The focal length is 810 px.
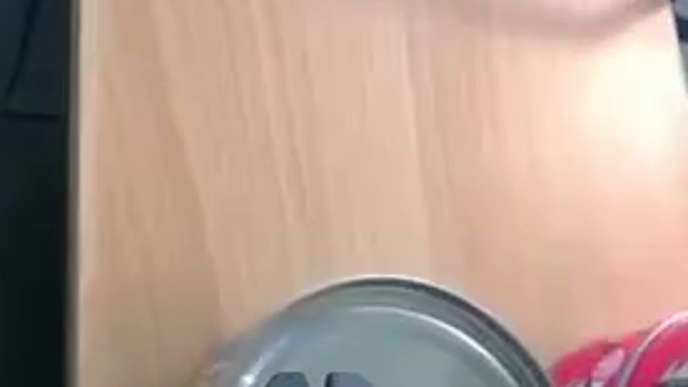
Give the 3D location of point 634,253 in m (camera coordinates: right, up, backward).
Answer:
(0.084, -0.018, -0.246)

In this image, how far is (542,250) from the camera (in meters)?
0.23

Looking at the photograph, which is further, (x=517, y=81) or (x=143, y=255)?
(x=517, y=81)

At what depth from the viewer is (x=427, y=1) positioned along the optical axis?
0.793ft

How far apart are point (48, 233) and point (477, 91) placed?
0.17m

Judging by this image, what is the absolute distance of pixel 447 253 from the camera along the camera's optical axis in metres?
0.21

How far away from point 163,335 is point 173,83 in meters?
0.06

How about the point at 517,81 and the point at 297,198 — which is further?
the point at 517,81

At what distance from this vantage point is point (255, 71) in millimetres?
205

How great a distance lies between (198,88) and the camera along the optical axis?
19.5cm

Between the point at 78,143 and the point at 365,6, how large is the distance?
92mm

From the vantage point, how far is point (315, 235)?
0.643 ft

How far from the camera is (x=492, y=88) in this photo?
0.794ft

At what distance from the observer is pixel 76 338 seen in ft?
0.53

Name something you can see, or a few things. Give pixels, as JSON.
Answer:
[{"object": "silver-lidded can", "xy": [397, 368]}]

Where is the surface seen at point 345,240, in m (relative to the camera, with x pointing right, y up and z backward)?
(0.000, -0.012, -0.200)

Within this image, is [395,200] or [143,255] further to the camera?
[395,200]

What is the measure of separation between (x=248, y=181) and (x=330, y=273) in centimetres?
3.0
